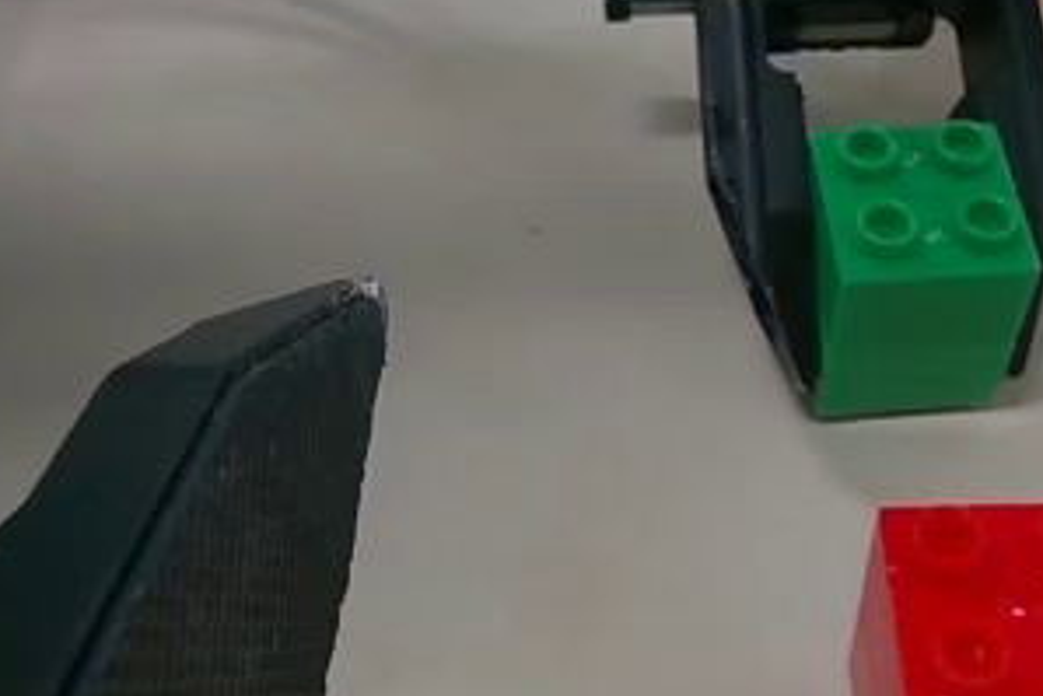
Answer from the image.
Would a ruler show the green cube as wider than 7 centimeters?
Nope
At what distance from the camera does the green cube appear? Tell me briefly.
I'd estimate 21.0 centimeters.
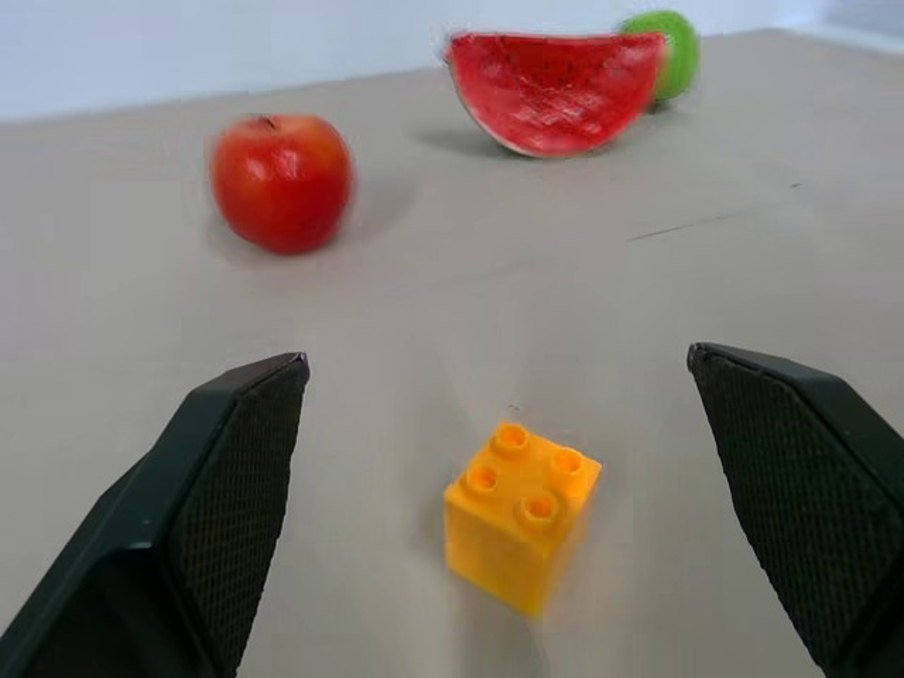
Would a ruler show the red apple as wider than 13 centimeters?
Nope
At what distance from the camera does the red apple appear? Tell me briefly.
I'd estimate 25.7 centimeters.
